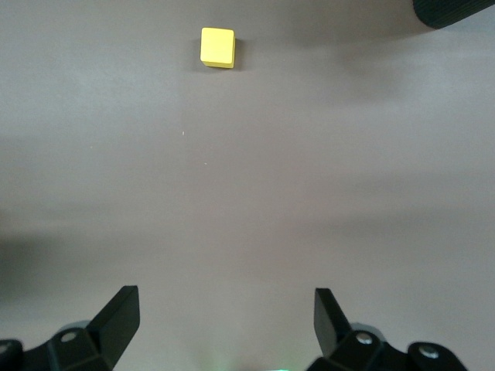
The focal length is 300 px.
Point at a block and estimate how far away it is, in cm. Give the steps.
Position in the image: (216, 47)
Endpoints: (200, 46), (234, 48)
Size in pixels = sqrt((234 - 200)**2 + (48 - 46)**2) = 34 px
True size ~ 5.2 cm
Depth = focal length * true size / size in pixels = 300 * 5.2 / 34 = 45.9 cm
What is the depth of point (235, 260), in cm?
59.7
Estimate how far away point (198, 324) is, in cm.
63.3
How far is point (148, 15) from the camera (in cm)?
49.6
